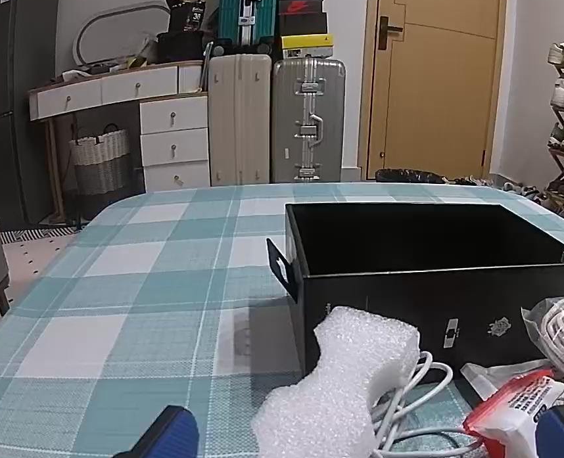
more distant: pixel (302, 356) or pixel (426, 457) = pixel (302, 356)
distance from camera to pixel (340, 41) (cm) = 219.2
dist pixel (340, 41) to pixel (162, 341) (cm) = 229.9
